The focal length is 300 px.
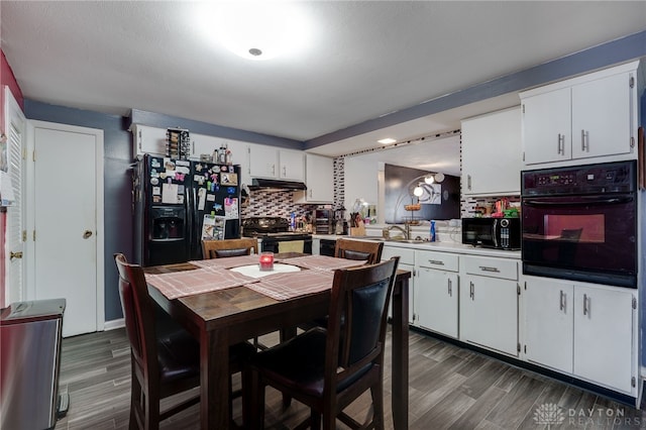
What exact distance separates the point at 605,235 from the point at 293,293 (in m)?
2.09

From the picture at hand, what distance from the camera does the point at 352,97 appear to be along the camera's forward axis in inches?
111

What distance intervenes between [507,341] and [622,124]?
1686mm

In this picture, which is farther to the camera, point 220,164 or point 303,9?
point 220,164

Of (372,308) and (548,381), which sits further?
(548,381)

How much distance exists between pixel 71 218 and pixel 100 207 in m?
0.26

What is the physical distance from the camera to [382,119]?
3336mm

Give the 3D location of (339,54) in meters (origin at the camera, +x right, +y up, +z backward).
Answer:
(0.11, 1.10, -2.05)

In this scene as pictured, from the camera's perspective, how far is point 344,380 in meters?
1.20

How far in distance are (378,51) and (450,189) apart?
16.0 ft

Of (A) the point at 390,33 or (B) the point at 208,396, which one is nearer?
(B) the point at 208,396

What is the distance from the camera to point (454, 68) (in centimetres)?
225

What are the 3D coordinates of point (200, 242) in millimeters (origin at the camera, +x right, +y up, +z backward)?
(-1286, -291, -3166)

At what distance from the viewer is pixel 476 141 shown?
281 cm

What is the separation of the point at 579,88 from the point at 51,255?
15.3 feet

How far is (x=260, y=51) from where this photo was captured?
1.98 metres

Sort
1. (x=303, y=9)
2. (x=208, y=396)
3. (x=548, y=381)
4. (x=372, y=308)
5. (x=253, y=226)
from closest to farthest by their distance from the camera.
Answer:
(x=208, y=396) → (x=372, y=308) → (x=303, y=9) → (x=548, y=381) → (x=253, y=226)

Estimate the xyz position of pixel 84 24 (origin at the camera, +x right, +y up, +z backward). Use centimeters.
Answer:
(-138, 110, -174)

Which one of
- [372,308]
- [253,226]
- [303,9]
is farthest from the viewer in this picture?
[253,226]

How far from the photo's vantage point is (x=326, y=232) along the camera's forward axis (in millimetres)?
4410

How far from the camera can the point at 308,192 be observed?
4.45 metres

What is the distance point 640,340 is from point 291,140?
4.00m

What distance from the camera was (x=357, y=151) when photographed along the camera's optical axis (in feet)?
14.8
